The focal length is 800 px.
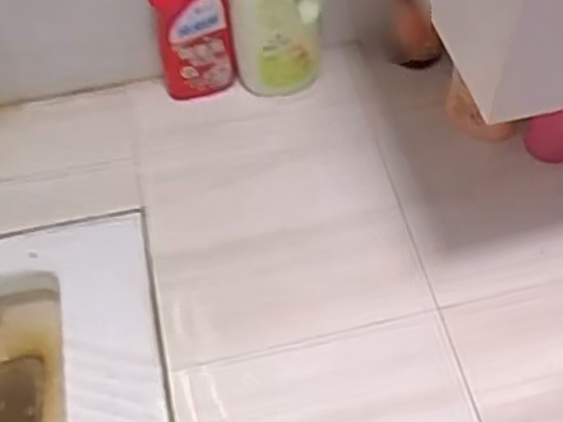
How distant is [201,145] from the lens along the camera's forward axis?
1070 millimetres

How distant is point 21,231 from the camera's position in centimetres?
100.9

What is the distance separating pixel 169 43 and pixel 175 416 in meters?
0.48

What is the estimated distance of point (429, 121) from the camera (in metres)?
1.10

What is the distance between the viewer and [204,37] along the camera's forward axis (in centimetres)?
104.9

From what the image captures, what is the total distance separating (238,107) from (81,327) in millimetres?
358

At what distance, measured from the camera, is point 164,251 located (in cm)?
97.2

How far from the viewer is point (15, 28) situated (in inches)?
39.31

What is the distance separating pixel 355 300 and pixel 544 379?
0.23 m

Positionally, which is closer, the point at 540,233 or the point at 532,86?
the point at 532,86

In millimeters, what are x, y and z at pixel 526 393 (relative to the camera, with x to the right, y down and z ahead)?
(259, 193, 824)

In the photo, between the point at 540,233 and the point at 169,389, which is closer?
the point at 169,389

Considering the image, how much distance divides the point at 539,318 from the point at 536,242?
0.342 ft

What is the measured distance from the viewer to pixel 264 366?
2.850 ft

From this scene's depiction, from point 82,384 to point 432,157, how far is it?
0.52 meters

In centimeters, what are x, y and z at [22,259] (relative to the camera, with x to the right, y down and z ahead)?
(-30.1, 5.7, 98.1)

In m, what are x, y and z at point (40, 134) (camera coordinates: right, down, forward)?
(-0.305, -0.098, 1.070)

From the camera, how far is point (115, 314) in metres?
0.92

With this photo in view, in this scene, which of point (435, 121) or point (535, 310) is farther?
point (435, 121)

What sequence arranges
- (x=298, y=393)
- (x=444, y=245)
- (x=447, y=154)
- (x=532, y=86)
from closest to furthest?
(x=532, y=86)
(x=298, y=393)
(x=444, y=245)
(x=447, y=154)

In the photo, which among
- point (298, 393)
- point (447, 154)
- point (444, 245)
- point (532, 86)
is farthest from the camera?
point (447, 154)

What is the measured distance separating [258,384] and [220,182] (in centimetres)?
29.2

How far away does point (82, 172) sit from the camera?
105.3cm
